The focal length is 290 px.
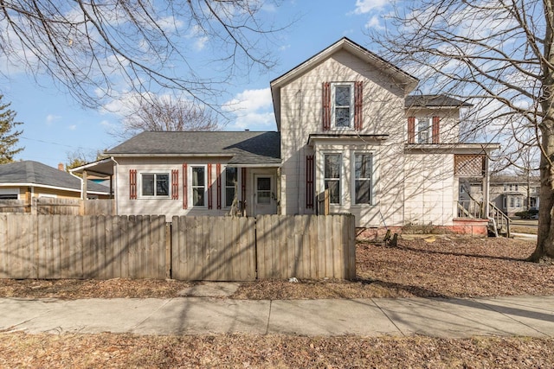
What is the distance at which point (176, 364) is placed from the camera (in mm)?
3018

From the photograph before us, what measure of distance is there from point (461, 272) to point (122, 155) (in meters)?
13.2

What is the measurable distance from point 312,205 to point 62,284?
8354mm

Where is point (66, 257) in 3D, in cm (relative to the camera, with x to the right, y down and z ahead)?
(-450, 157, 614)

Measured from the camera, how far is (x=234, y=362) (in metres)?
3.05

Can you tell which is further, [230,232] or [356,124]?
[356,124]

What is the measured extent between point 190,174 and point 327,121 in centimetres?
658

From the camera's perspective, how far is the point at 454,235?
38.8 feet

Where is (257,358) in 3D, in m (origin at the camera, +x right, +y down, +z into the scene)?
(-0.21, 1.88, 3.12)

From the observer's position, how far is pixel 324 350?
3.29m

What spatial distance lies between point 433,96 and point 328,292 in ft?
23.1

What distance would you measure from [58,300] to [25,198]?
1614 centimetres

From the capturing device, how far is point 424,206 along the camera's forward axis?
12195mm

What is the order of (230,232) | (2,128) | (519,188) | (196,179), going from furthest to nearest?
(519,188) > (2,128) > (196,179) > (230,232)

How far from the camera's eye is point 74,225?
619 centimetres

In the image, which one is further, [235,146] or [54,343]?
[235,146]

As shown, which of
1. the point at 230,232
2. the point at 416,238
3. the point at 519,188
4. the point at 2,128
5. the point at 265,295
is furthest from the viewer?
the point at 519,188

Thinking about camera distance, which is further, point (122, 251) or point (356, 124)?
point (356, 124)

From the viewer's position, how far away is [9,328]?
12.9 feet

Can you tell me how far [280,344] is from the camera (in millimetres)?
3420

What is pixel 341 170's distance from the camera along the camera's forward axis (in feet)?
36.1

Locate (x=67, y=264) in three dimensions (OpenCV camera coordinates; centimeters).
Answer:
(-445, 172, 613)

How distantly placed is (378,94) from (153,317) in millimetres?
11051
